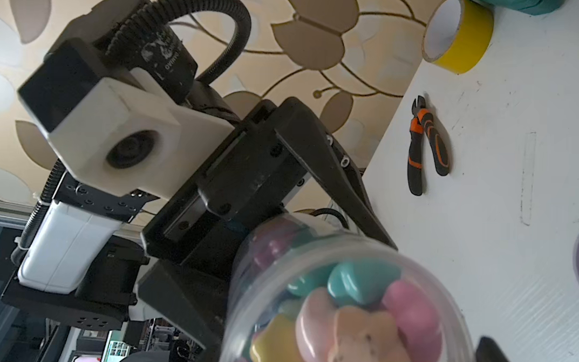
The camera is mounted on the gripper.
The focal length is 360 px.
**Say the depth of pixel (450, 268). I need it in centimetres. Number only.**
42.2

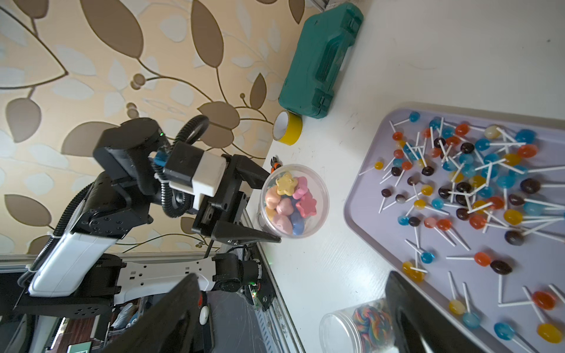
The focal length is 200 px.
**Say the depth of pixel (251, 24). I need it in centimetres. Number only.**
59.3

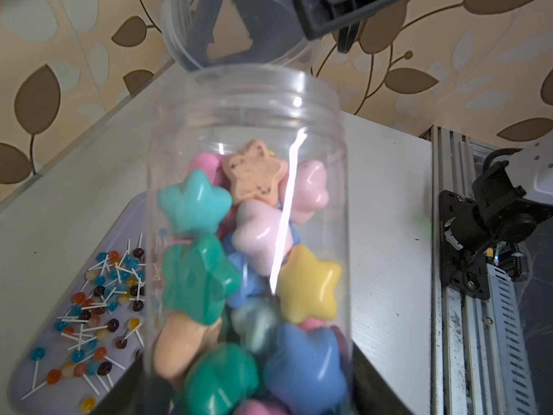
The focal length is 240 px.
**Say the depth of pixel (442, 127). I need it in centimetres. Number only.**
66.4

